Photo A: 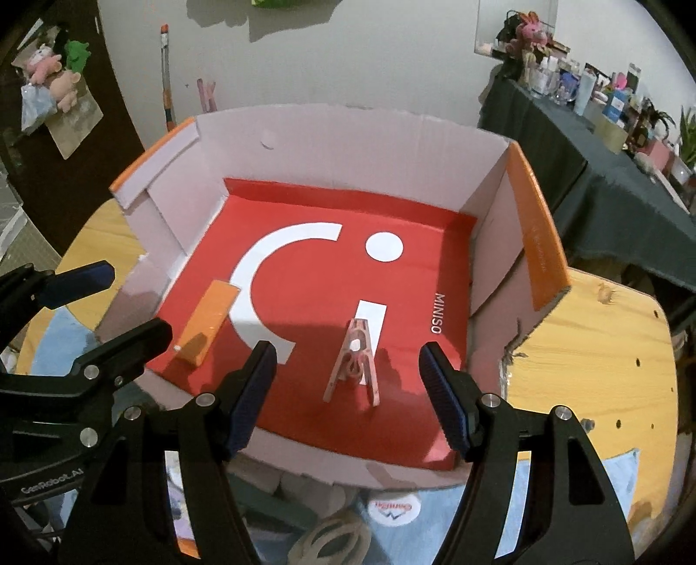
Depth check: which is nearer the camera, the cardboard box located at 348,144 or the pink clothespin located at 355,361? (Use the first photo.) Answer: the pink clothespin
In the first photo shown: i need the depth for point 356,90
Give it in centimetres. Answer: 84.4 centimeters
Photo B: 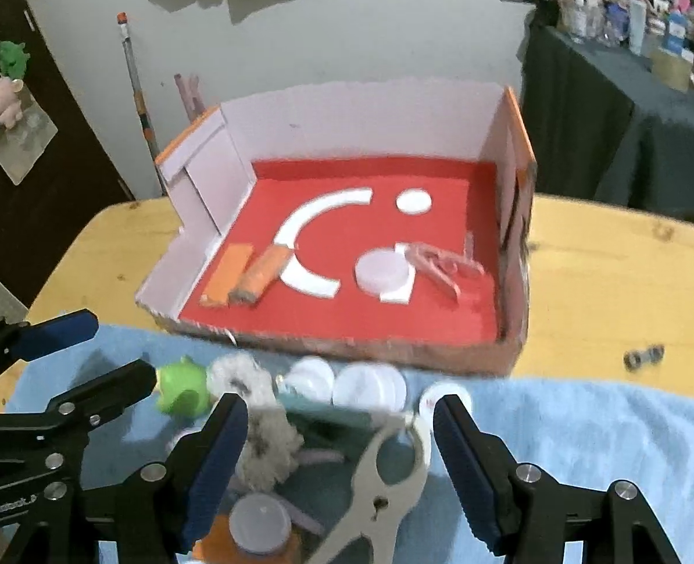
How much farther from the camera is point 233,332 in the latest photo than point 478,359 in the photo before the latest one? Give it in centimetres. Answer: 5.6 centimeters
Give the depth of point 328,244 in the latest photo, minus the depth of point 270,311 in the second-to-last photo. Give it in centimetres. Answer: 11.1 centimeters
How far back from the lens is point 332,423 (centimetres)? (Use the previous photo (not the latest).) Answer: 14.7 centimeters
